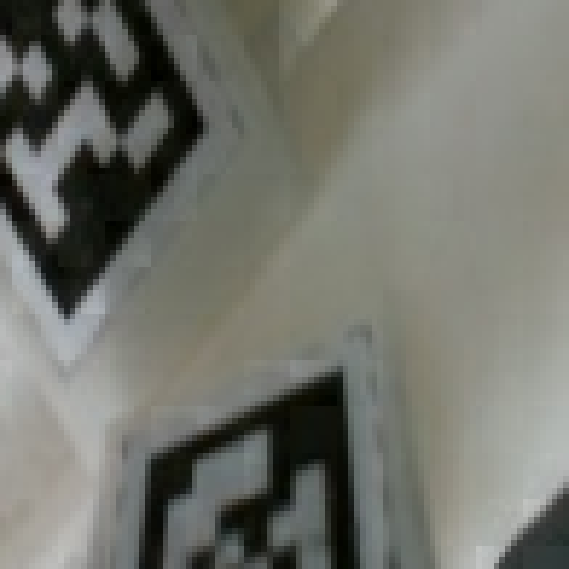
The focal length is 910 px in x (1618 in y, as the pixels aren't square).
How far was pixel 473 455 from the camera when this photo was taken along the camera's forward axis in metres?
0.106

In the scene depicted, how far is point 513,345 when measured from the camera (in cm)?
10.4

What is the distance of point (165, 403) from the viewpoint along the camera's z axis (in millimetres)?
107

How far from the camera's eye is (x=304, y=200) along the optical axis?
0.334 feet

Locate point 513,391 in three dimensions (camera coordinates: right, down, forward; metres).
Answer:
(0.025, 0.007, 0.105)

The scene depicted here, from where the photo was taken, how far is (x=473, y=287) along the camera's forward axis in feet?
0.336

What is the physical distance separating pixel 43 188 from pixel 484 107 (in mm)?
48

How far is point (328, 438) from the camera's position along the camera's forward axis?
9.1 centimetres

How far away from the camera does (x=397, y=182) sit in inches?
3.96

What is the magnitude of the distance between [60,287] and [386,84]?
3.9 cm

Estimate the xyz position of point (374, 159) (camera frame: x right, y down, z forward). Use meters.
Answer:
(0.010, -0.008, 0.100)

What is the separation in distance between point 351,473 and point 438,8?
3.2cm

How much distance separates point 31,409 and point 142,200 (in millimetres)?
26

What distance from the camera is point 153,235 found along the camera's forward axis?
10.3 cm

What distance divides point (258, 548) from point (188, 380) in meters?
0.024

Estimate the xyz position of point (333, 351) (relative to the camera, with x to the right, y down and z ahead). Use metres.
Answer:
(0.005, 0.004, 0.098)

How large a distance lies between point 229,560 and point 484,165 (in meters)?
0.037

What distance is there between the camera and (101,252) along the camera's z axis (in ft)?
0.338
